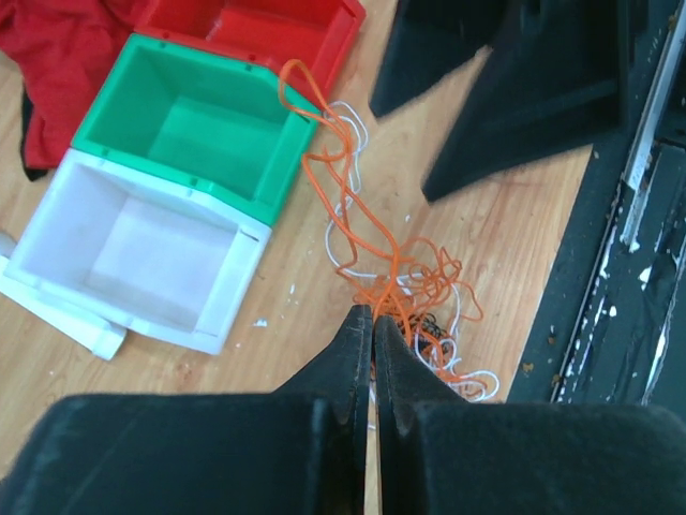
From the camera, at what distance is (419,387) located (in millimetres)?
83

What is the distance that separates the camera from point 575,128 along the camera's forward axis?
0.169 m

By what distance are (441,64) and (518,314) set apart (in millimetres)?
245

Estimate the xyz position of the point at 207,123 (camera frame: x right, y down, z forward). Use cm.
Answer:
(-14.0, -13.8, 49.0)

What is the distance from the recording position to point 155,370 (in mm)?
436

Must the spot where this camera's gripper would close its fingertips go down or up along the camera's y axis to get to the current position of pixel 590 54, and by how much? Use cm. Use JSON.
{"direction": "up", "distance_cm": 8.9}

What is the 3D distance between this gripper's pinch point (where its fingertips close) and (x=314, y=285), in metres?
0.284

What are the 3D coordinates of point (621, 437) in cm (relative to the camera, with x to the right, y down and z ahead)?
(2.0, 1.3, 3.2)

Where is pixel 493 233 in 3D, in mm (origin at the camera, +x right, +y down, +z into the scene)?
(138, -22, 415)

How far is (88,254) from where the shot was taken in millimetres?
461

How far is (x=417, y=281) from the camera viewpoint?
1.363 feet

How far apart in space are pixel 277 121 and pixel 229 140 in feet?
0.173

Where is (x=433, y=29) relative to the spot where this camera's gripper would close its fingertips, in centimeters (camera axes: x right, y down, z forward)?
(3.2, -12.6, 6.4)

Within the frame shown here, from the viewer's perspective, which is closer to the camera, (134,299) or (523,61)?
(523,61)

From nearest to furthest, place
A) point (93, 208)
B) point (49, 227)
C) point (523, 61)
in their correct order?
1. point (523, 61)
2. point (49, 227)
3. point (93, 208)

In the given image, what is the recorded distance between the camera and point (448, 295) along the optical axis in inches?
15.94

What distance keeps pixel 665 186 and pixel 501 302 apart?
0.609 ft

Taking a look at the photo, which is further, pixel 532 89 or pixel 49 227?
pixel 49 227

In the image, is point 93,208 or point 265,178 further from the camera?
point 93,208

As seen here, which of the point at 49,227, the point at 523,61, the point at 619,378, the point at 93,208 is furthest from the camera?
the point at 93,208

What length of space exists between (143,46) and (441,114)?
11.16 inches

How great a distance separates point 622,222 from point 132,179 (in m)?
0.429

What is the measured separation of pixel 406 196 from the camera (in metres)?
0.437

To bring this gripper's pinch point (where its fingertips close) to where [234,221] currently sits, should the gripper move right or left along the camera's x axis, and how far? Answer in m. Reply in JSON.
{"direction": "left", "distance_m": 0.102}

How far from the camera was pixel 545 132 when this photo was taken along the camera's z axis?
170 millimetres

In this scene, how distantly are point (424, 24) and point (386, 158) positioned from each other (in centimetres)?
24.1

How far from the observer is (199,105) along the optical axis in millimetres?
497
